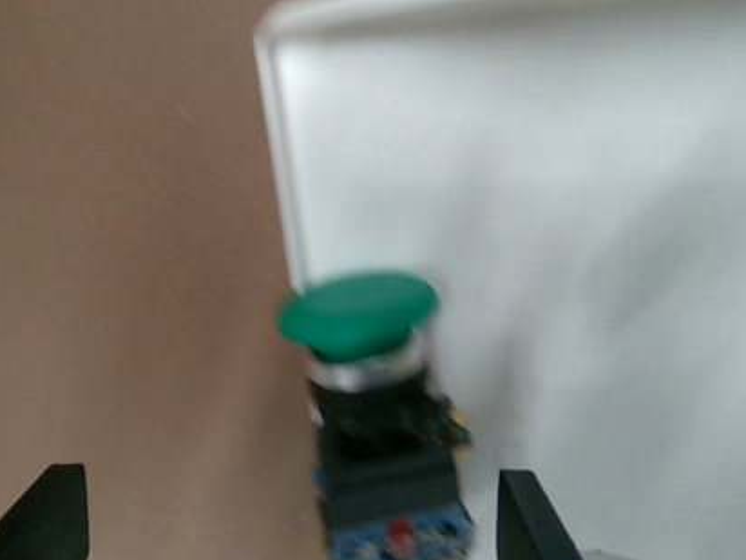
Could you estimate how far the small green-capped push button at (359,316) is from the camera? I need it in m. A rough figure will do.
Looks like 0.20 m.
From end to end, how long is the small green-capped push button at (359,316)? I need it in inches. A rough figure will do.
Around 2 in long.
